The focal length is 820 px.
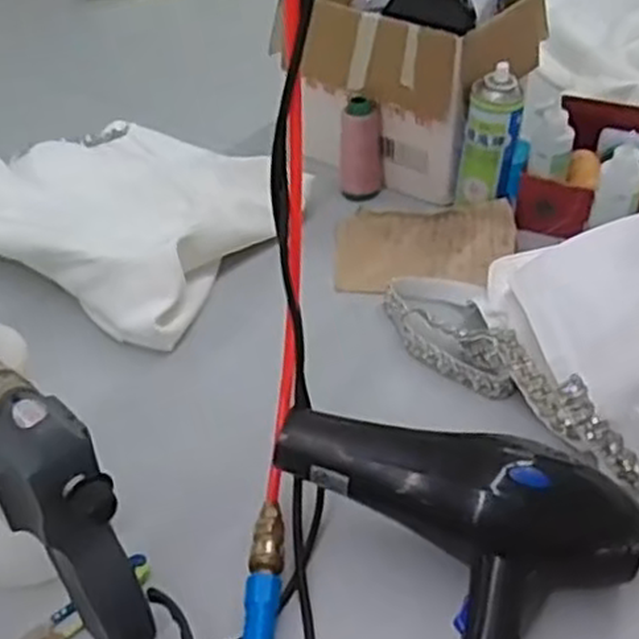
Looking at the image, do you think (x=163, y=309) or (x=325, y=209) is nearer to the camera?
(x=163, y=309)

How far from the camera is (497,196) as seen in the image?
84.6 centimetres

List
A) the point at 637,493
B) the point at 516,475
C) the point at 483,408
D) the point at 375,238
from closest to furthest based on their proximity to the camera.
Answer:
the point at 516,475
the point at 637,493
the point at 483,408
the point at 375,238

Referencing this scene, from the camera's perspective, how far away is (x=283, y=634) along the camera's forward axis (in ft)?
1.70

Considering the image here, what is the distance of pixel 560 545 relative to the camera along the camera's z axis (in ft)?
1.61

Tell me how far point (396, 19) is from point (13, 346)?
50.3 cm

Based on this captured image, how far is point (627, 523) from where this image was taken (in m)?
0.51

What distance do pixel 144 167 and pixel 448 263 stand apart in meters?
0.35

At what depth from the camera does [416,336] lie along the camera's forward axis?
2.343 feet

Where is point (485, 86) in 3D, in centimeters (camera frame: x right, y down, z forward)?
(15.8, -22.2, 78.9)

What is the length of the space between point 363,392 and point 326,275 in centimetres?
15.0

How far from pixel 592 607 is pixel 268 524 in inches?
8.83

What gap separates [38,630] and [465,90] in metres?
0.60

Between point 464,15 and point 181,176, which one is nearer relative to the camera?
point 464,15

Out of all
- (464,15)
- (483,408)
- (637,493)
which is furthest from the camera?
(464,15)

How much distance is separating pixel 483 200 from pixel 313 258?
7.29 inches

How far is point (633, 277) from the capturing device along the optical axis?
60.0 centimetres

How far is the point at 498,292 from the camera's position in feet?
2.28

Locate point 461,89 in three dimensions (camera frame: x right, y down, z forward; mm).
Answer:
(138, -223, 800)

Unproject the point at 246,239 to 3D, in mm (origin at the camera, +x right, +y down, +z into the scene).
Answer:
(-69, -75, 776)

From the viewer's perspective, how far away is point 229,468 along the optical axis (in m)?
0.66

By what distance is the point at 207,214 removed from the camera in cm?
79.6

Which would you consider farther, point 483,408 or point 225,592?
point 483,408
